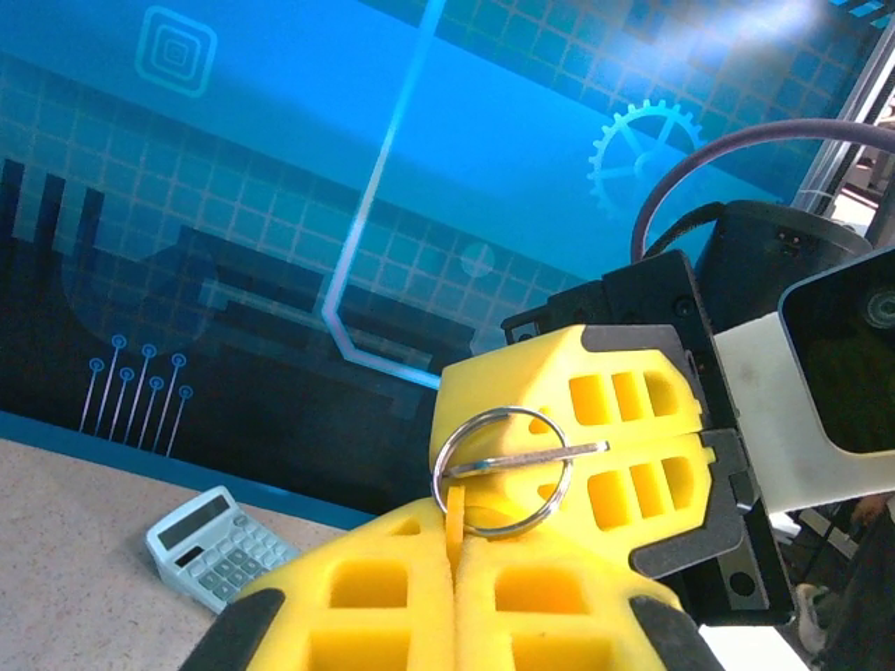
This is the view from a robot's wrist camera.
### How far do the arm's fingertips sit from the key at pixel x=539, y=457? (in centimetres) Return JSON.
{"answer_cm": 2.1}

